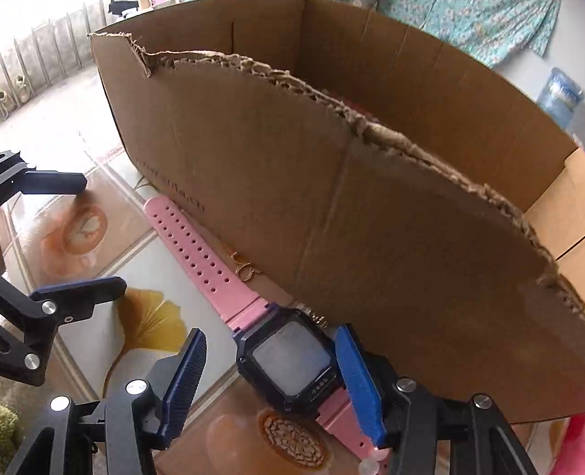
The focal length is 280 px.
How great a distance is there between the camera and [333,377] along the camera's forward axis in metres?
0.121

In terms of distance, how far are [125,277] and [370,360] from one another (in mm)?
143

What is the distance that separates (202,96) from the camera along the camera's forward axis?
8.4 cm

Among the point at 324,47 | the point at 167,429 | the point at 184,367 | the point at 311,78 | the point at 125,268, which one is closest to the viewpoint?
the point at 167,429

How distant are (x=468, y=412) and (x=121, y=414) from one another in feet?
0.341

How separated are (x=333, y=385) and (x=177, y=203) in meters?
0.147

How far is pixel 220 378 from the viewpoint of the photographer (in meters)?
0.125

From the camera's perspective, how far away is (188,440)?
10.3 centimetres

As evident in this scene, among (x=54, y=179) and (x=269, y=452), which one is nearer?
(x=269, y=452)

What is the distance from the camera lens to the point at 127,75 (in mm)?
102

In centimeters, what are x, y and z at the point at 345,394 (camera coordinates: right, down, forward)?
(3.0, 8.2, 12.8)

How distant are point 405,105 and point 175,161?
0.211 m

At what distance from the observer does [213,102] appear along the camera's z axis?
0.274 feet

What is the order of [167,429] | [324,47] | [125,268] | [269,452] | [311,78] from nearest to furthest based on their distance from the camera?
[167,429], [269,452], [125,268], [324,47], [311,78]

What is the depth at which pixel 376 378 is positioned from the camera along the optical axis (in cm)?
8.0

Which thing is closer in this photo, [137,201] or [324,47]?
[137,201]

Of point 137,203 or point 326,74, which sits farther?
point 326,74

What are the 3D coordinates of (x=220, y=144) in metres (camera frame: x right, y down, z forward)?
(-0.026, -0.035, 0.098)

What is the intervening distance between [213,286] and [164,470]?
10.9cm

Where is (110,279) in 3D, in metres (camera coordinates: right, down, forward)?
(-0.098, 0.021, 0.126)

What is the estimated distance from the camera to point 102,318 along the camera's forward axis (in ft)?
0.425

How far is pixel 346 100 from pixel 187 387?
11.04 inches

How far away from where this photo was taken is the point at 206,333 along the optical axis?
137 millimetres
